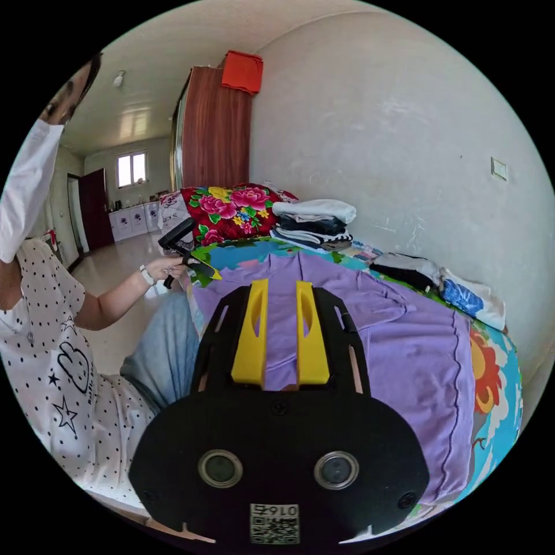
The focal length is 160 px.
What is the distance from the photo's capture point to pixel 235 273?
1.766ft

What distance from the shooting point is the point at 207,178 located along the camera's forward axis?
1218 mm

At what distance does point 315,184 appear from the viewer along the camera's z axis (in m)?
1.033

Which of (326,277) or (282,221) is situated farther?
(282,221)

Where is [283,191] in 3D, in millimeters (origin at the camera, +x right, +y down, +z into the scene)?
(29, -683, 1130)

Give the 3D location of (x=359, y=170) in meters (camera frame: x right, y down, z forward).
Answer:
(0.485, -0.673, 0.786)

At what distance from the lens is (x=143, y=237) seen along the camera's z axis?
9.854 feet

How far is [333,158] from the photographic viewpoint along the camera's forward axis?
2.844 feet

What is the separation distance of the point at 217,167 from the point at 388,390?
5.796ft

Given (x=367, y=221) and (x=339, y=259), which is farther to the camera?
(x=367, y=221)

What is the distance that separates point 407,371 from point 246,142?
1963 mm

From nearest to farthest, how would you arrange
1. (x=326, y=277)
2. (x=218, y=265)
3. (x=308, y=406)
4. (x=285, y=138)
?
1. (x=308, y=406)
2. (x=326, y=277)
3. (x=218, y=265)
4. (x=285, y=138)

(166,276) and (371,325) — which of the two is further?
(166,276)

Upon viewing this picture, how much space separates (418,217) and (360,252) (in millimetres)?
395

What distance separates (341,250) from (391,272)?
1.040 ft

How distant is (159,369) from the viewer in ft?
1.131

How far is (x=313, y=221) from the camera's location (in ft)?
2.445

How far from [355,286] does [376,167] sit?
78.7cm

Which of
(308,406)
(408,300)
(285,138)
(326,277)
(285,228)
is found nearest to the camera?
(308,406)

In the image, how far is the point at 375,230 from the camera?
860mm

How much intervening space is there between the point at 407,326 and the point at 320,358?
0.372 meters

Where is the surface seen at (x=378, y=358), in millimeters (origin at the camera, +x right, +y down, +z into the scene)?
(186, 145, 253)

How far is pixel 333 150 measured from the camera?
32.93 inches
